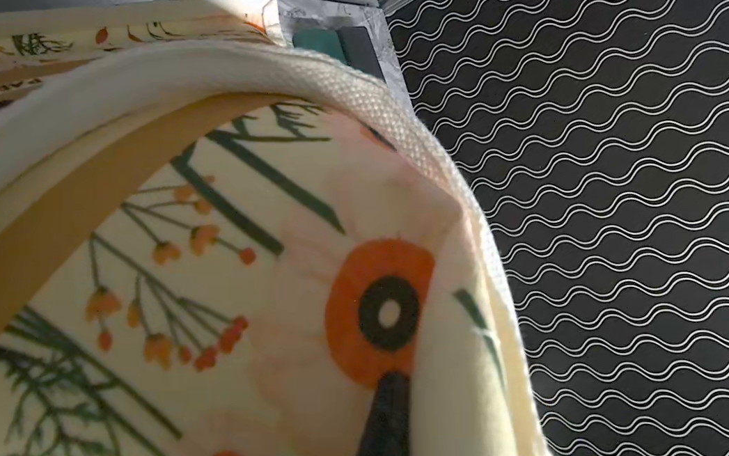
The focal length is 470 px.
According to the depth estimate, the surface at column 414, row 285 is 11.1 cm from the camera.
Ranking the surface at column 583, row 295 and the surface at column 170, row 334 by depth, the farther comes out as the surface at column 583, row 295.
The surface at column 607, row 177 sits 69.8 cm from the camera.
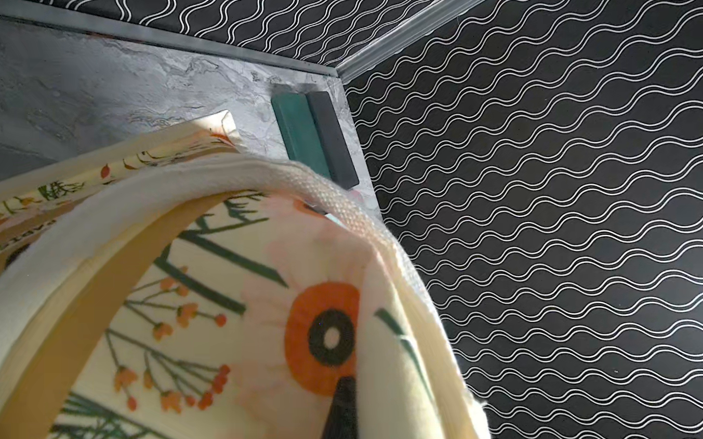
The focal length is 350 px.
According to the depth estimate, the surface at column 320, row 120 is 70.1 cm from the camera.
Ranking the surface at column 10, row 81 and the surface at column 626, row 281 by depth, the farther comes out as the surface at column 626, row 281.
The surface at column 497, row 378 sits 79.7 cm from the camera.
